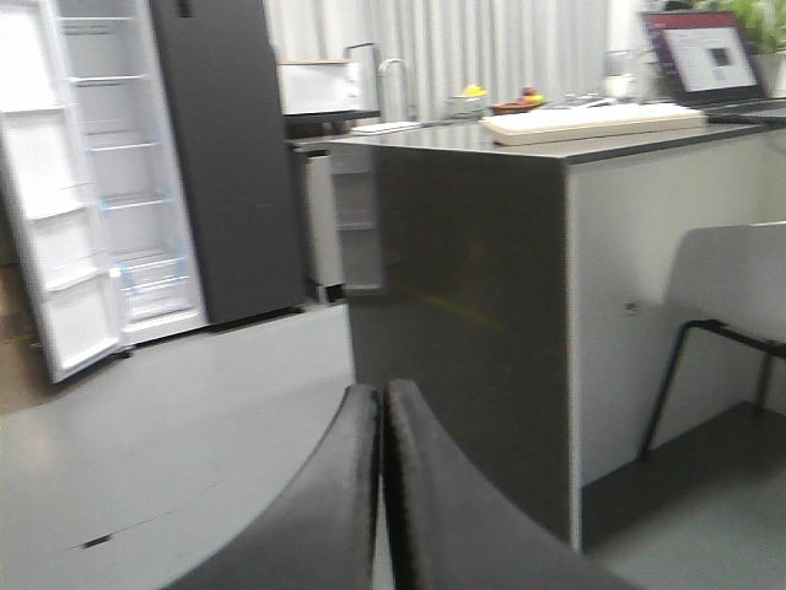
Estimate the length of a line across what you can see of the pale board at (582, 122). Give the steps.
Actual size ≈ 43.1 cm
Opposite edges: (487, 131), (701, 112)
Size in pixels = √((701 - 487)² + (131 - 112)²) = 215 px
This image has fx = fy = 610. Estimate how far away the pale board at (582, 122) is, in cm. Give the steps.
Distance from the camera = focal length × actual size / size in pixels = 610 × 43.1 / 215 = 122.3 cm
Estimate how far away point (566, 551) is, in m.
0.065
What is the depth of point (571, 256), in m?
0.963
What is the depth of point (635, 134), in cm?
115.1
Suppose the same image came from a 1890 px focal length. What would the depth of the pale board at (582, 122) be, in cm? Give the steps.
Distance from the camera = focal length × actual size / size in pixels = 1890 × 43.1 / 215 = 378.9 cm
